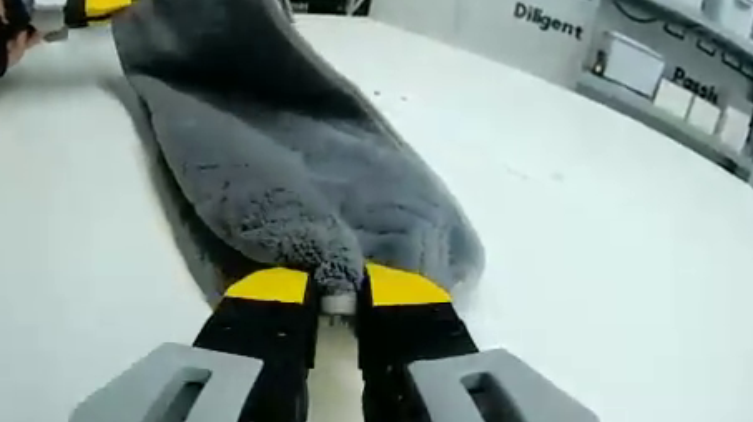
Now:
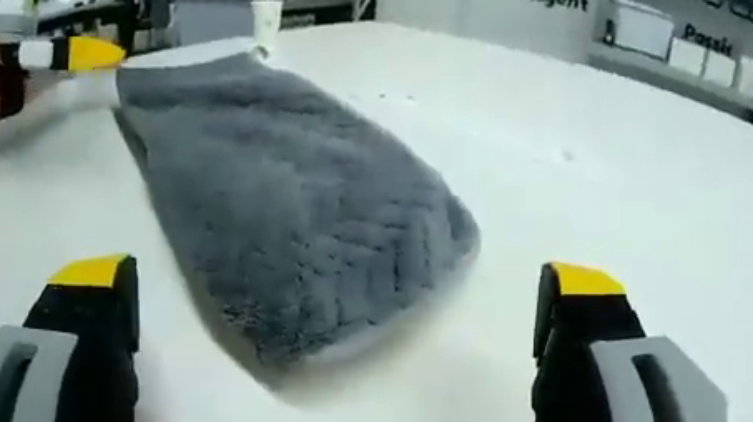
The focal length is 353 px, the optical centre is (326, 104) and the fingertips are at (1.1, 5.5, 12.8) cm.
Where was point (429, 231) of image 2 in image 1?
[428, 248]
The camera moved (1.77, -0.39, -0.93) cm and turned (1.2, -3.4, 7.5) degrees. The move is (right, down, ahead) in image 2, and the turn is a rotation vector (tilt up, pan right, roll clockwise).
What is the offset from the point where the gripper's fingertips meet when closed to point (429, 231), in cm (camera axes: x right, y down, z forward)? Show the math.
In image 1: (428, 248)
Lens distortion: large, but it mostly cancels out here
Without the rotation = (428, 248) rotated by (-1.2, 3.4, -7.5) degrees = (471, 243)
Shift in x = 471 − 429 = 42 px
Pixels from centre = 471 − 326 = 145 px
Depth = (focal length × move right − pixels from centre × move ahead) ÷ shift = (353 × 1.77 − 145 × (-0.93)) ÷ 42 = (624.81 − (-134.85)) ÷ 42 = 759.66 ÷ 42 = 18.1 cm
Right of the camera ≈ 5.7 cm
Down from the camera ≈ 7.1 cm
From the fingertips = (right, down, depth) − fingertips = (5.7, 7.1, 18.1) − (1.1, 5.5, 12.8) = (4.6, 1.6, 5.3) cm
Is that point where the fingertips would close? no
